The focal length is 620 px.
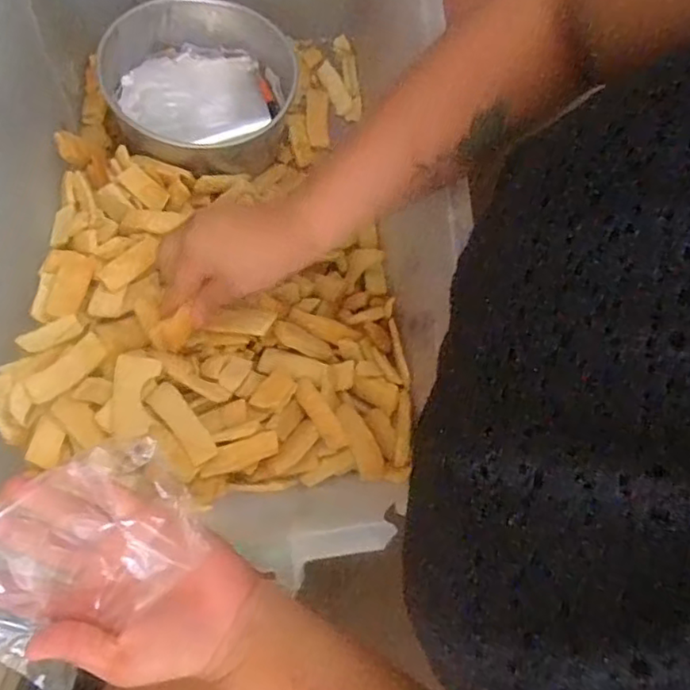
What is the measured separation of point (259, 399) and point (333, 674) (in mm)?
191

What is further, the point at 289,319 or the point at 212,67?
the point at 212,67

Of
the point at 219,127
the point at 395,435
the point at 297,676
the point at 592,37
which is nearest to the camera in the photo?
the point at 592,37

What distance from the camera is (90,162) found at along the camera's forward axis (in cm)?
47.3

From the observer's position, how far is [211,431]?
44.0 cm

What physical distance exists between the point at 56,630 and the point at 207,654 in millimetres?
76

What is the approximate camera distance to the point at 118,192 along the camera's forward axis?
46.7cm

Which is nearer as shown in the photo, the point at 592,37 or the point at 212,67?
the point at 592,37

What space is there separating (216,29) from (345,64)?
0.127 metres

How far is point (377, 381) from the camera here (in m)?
0.487

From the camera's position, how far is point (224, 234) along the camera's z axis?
0.382 metres

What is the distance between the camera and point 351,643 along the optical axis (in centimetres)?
34.0

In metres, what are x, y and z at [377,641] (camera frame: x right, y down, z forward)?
(0.016, 0.155, 0.343)

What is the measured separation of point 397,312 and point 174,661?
0.938 feet

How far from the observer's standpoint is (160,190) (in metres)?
0.484

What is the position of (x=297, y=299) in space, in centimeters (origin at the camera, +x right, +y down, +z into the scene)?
(-3.9, -3.7, 49.3)

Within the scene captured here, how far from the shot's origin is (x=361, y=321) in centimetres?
49.4

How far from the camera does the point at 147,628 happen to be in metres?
0.318

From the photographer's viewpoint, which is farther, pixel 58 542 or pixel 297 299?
pixel 297 299

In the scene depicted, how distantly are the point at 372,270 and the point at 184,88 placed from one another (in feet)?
0.792

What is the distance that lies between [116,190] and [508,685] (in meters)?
0.407

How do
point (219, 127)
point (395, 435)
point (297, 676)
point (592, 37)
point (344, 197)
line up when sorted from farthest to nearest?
1. point (219, 127)
2. point (395, 435)
3. point (344, 197)
4. point (297, 676)
5. point (592, 37)

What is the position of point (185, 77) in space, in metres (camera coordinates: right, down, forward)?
(-0.148, -0.249, 0.548)
